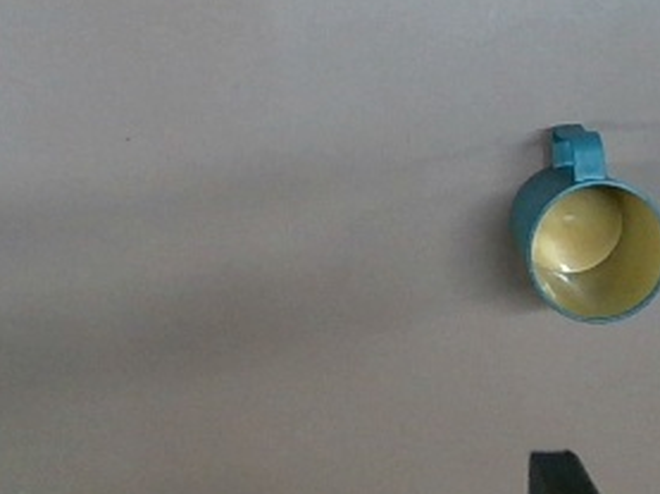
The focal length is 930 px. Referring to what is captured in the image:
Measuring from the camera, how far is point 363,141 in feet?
2.022

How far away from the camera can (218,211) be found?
63.5cm

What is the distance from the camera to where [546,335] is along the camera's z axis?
63.9 centimetres

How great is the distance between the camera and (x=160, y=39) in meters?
0.609

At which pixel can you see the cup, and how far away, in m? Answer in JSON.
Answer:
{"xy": [596, 247], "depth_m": 0.617}

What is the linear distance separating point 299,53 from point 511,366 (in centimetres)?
25.7

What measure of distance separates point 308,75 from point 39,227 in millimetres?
218

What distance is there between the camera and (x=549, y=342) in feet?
2.100

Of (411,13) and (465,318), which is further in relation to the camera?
(465,318)

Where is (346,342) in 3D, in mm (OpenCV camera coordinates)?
(11, 64, 651)

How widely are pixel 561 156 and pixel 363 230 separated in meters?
0.140

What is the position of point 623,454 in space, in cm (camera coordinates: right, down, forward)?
(20.1, 14.0, 65.5)

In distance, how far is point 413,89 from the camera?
605 millimetres

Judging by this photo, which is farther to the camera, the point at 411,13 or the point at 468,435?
the point at 468,435

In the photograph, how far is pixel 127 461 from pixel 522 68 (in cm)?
39.3

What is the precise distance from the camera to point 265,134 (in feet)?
2.033

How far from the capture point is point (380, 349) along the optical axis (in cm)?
65.0
